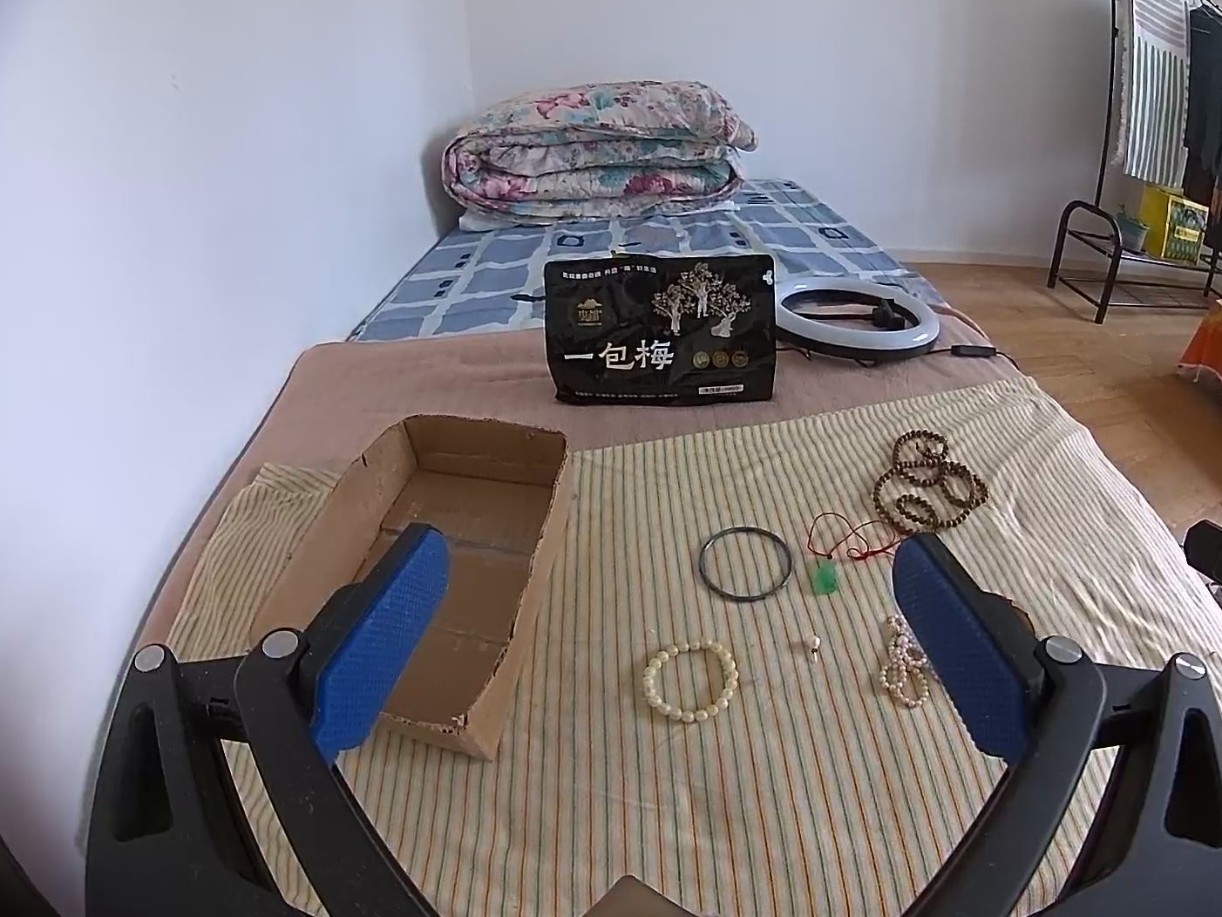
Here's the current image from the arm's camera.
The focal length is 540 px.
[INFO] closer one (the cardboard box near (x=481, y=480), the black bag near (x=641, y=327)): the cardboard box
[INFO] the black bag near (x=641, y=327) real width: 153 mm
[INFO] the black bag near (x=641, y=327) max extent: 234 mm
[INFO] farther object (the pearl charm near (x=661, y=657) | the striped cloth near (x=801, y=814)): the pearl charm
